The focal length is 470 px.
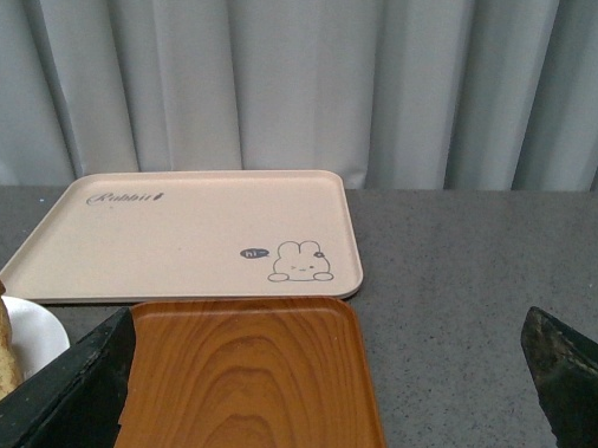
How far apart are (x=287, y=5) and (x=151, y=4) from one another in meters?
0.160

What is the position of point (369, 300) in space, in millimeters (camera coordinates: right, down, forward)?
(68, 75, 465)

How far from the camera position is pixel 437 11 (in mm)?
544

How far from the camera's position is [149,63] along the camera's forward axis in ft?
1.913

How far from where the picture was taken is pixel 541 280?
0.496m

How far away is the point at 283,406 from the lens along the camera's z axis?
0.361 m

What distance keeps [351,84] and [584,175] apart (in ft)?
1.150

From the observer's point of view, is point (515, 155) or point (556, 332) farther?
point (515, 155)

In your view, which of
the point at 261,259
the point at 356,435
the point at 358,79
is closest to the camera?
the point at 356,435

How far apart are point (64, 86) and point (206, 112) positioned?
0.177 metres

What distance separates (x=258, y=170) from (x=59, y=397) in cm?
60.5

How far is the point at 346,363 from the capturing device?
396 mm

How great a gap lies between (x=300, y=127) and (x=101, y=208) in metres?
0.283

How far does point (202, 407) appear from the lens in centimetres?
35.9

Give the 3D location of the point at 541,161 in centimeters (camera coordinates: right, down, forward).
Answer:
(34.0, -8.8, 66.8)

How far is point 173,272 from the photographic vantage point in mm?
497

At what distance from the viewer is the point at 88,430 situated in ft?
0.259

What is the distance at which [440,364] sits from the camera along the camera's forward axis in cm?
40.1

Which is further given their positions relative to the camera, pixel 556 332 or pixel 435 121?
pixel 435 121

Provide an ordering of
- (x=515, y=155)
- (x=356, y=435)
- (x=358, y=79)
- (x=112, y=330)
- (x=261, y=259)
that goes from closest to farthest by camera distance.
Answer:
(x=112, y=330) → (x=356, y=435) → (x=261, y=259) → (x=358, y=79) → (x=515, y=155)

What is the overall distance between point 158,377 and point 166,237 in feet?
0.678

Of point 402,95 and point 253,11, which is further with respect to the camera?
point 402,95

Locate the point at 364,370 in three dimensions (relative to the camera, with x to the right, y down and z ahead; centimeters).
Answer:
(5.2, 11.8, 38.3)
